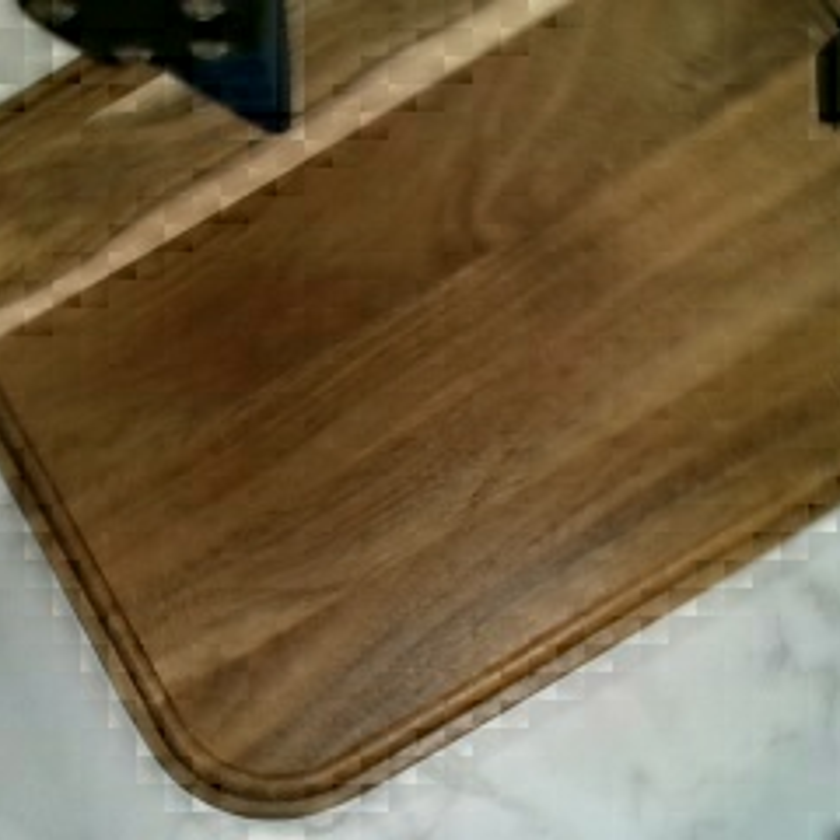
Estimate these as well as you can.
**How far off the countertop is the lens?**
The camera is at 42.4 centimeters.

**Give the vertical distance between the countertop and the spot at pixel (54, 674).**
Its height is 0.0 centimeters.

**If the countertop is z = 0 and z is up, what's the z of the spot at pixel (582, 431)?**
Its height is 1.9 centimeters.

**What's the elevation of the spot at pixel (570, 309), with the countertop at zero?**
Its height is 2.0 centimeters.

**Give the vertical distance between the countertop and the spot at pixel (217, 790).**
It's 1.6 centimeters up.

